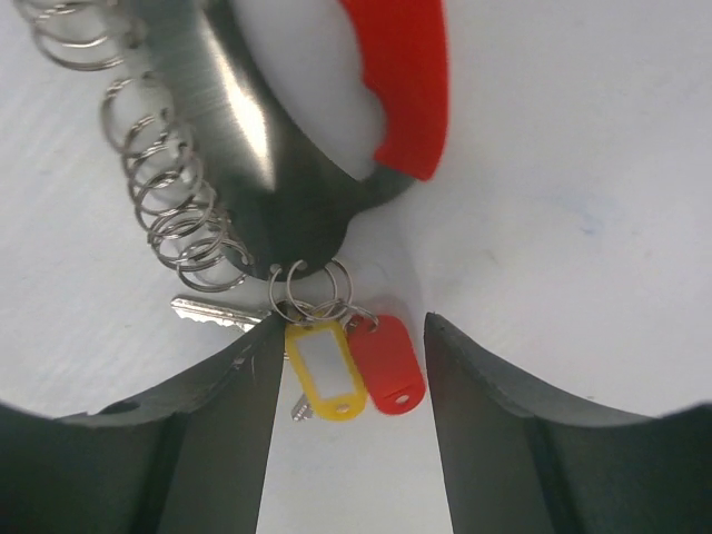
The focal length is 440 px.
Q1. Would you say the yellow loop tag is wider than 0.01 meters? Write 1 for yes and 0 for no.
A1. 1

